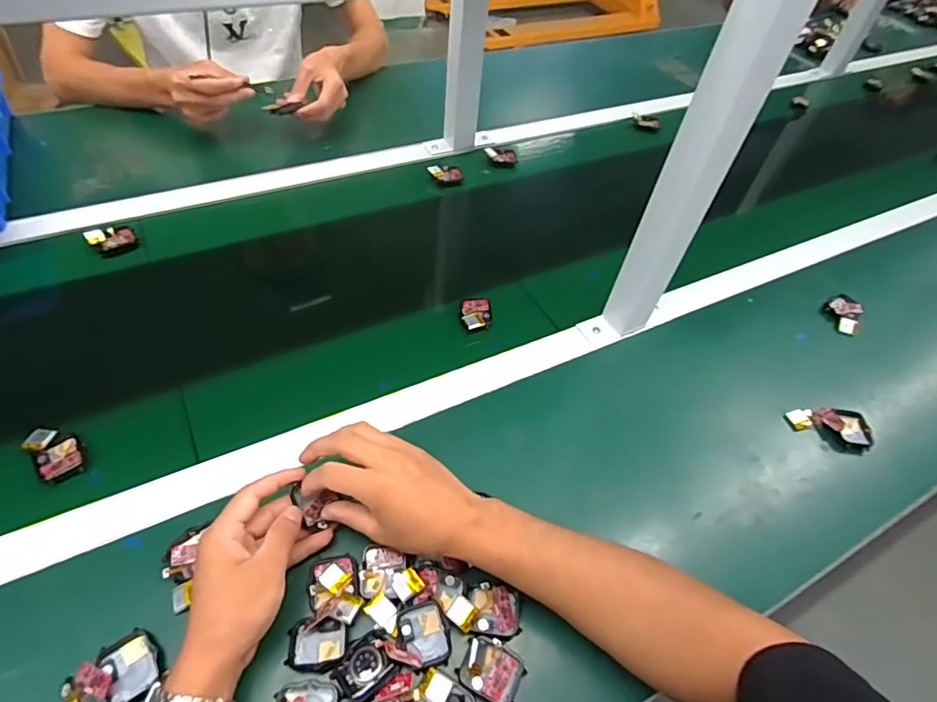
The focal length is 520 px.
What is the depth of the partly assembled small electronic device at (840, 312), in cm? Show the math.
Edges: (822, 306), (858, 328)
Real size: about 5.6 cm
Size in pixels = sqrt((858 - 822)^2 + (328 - 306)^2) = 42 px
Depth = focal length * real size / size in pixels = 520 * 5.6 / 42 = 69.3 cm
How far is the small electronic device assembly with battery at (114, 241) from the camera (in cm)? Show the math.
Edges: (86, 243), (138, 238)
Real size: about 6.7 cm
Size in pixels = sqrt((138 - 86)^2 + (243 - 238)^2) = 52 px
Depth = focal length * real size / size in pixels = 520 * 6.7 / 52 = 67.0 cm
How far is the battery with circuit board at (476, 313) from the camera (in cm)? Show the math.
Edges: (476, 298), (476, 331)
Real size: about 4.0 cm
Size in pixels = 331 - 298 = 33 px
Depth = focal length * real size / size in pixels = 520 * 4.0 / 33 = 63.0 cm
